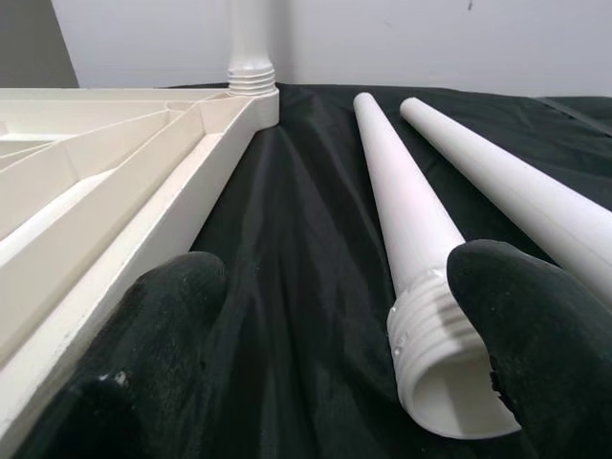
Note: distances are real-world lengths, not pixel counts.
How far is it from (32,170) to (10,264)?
0.457 ft

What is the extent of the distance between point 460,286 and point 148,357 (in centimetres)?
6.8

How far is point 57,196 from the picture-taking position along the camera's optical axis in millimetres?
248

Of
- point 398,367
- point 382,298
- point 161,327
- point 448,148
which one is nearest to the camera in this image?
point 161,327

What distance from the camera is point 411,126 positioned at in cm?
37.1

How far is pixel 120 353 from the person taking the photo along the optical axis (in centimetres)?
5.9

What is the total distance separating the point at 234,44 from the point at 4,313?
34.6 cm

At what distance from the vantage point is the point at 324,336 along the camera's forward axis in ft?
0.484

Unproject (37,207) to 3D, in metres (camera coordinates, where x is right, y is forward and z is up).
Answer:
(-0.158, 0.227, 0.010)

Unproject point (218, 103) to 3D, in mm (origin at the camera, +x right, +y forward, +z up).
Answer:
(-78, 343, 108)

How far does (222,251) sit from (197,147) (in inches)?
4.79

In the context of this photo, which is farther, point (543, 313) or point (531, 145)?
point (531, 145)

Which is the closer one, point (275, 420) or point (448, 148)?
point (275, 420)

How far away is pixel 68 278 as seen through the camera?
0.141 meters

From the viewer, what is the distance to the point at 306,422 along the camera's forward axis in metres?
0.117

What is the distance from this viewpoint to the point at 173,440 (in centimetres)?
6.6

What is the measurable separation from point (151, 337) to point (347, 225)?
0.166 meters

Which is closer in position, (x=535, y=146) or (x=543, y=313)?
(x=543, y=313)

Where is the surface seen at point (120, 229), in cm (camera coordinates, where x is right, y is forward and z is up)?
(-8.6, 18.0, -0.2)

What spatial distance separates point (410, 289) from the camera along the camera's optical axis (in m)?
0.123

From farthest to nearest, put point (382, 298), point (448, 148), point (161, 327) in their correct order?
1. point (448, 148)
2. point (382, 298)
3. point (161, 327)

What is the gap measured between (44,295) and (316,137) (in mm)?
262

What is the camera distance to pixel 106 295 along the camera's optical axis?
107mm
